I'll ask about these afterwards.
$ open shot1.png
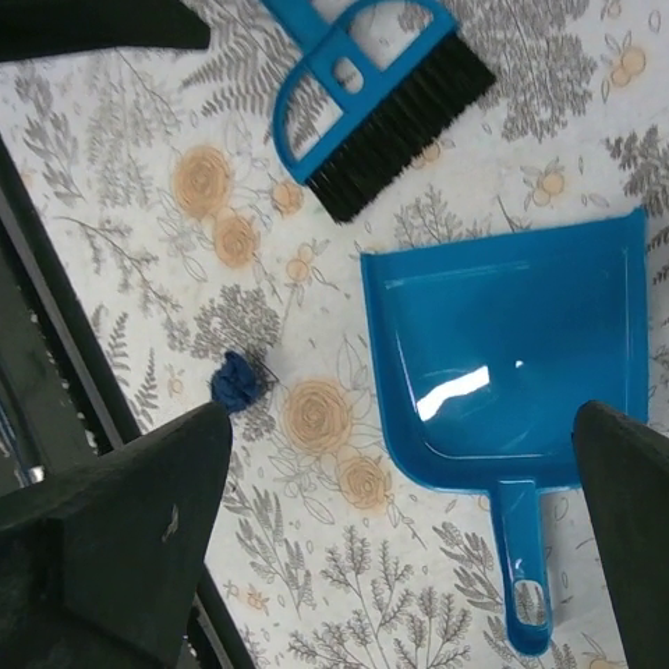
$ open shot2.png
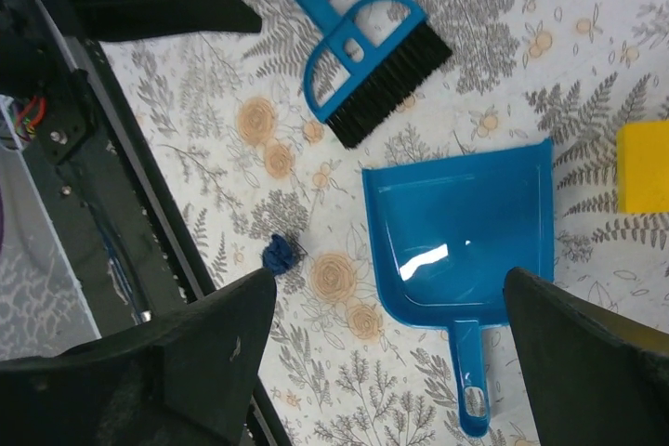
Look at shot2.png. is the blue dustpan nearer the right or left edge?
right
